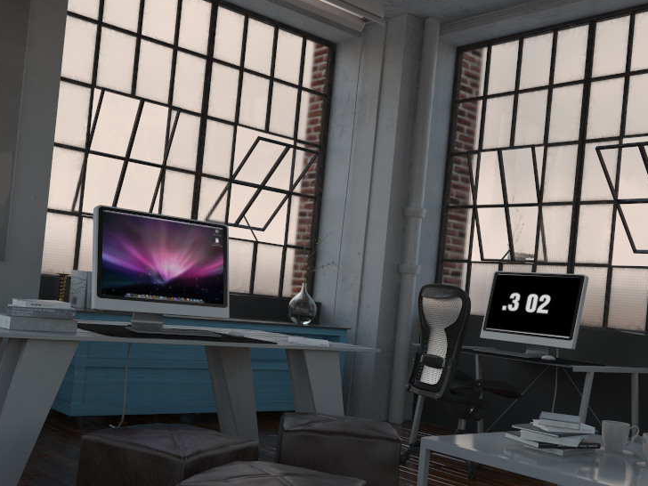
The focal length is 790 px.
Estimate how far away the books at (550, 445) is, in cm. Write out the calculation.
Edges: (504, 435), (599, 448)
True span ~ 35.6 cm
Span in the image = sqrt((599 - 504)**2 + (448 - 435)**2) = 96 px
Distance from the camera = focal length * true span / span in the image = 790 * 35.6 / 96 = 293.0 cm
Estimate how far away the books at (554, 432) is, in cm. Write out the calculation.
Edges: (511, 427), (595, 434)
True span ~ 31.4 cm
Span in the image = sqrt((595 - 511)**2 + (434 - 427)**2) = 84 px
Distance from the camera = focal length * true span / span in the image = 790 * 31.4 / 84 = 295.3 cm
